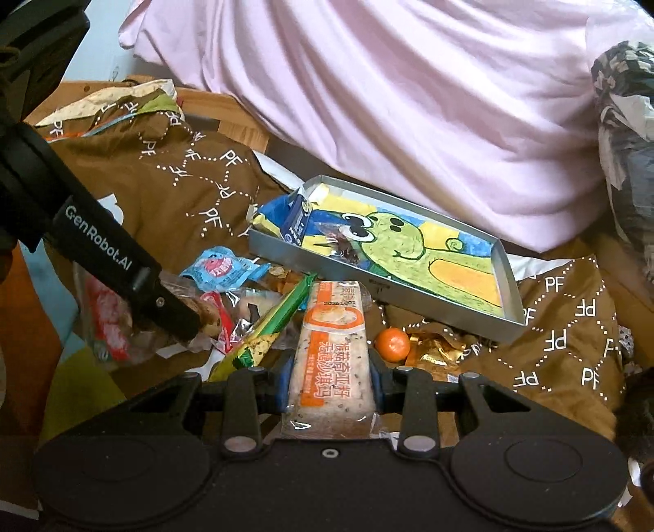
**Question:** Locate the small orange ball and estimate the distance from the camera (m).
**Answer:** (393, 344), 0.277 metres

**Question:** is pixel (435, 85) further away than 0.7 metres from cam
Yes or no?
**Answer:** No

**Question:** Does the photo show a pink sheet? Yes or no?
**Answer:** Yes

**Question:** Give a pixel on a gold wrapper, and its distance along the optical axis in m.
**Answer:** (437, 348), 0.275 metres

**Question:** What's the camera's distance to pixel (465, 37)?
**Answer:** Approx. 0.398 metres

